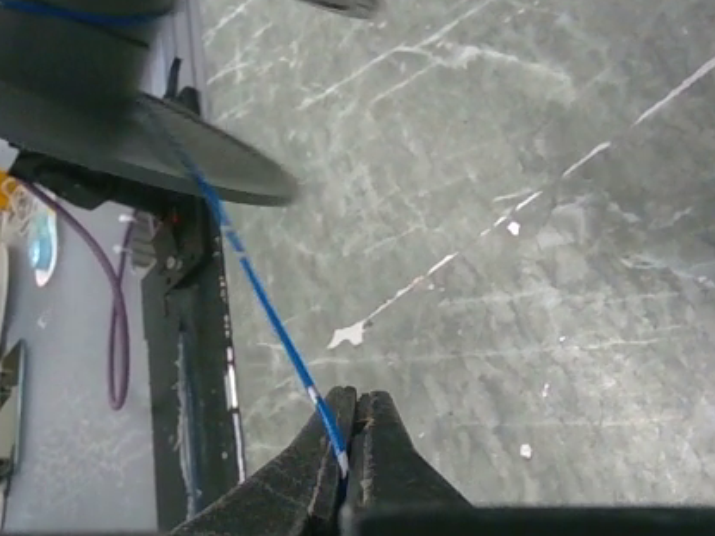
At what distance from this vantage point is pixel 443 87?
1.482 ft

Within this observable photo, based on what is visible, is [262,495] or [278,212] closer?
[262,495]

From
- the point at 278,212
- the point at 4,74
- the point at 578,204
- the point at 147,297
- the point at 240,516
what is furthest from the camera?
the point at 147,297

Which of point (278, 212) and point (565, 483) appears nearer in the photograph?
point (565, 483)

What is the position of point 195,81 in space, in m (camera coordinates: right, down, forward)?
(-0.153, -0.175, 0.726)

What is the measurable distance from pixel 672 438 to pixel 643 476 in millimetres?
20

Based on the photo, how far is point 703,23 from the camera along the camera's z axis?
328mm

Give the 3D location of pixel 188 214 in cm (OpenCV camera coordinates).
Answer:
(-14.3, -4.5, 64.8)

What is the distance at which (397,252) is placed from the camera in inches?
17.57

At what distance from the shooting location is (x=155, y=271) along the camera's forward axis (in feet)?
2.24

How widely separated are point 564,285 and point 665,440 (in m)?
0.09

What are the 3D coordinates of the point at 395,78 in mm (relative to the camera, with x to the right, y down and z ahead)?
(25, -122, 491)

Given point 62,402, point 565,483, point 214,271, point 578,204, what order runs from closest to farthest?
point 565,483, point 578,204, point 214,271, point 62,402

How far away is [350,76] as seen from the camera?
52.9 cm

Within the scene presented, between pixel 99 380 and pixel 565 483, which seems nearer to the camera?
pixel 565 483

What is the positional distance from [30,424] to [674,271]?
2.518ft

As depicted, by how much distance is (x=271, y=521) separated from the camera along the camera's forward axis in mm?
80

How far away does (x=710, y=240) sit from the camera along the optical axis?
30.0cm

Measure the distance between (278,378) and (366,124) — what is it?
180 mm

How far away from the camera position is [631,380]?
0.31 m

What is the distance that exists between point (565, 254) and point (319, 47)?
0.979 feet

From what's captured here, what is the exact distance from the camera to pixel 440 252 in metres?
0.42

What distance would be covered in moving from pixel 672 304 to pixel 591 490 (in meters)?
0.09
